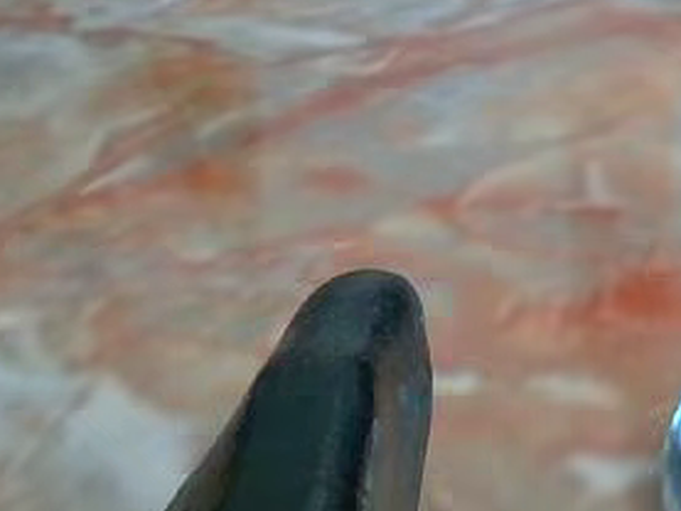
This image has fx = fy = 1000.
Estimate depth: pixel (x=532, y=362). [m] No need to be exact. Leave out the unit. 0.24
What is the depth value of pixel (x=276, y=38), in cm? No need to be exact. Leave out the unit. 48
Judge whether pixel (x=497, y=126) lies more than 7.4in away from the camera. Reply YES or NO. YES
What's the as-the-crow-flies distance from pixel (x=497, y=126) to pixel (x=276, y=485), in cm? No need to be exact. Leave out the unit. 31
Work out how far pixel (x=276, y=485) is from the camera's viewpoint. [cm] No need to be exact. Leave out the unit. 7
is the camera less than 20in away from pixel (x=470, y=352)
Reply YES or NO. YES
